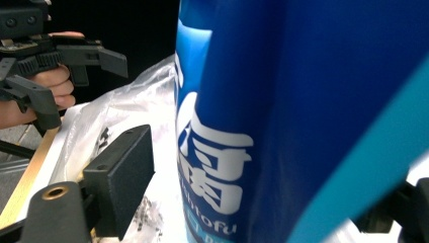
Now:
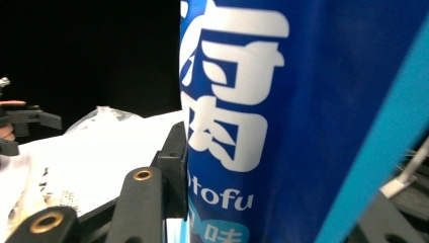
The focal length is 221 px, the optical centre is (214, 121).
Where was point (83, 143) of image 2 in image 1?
[159, 103]
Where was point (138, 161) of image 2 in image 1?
hidden
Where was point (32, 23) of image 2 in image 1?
out of view
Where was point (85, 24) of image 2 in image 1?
out of view
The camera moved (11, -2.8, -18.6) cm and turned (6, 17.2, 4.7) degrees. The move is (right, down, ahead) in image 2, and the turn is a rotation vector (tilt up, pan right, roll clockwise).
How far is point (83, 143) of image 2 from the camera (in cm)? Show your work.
In image 1: (159, 103)
Lens distortion: small
With the camera's turn undone = (159, 103) rotated by (-6, -17.2, -4.7) degrees = (80, 134)
Shift in y = 134 - 143 = -9 px, too small to triangulate
Depth ≈ 39.4 cm
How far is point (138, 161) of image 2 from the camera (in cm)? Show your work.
In image 1: hidden, so can't triangulate
Depth ≈ 43.2 cm
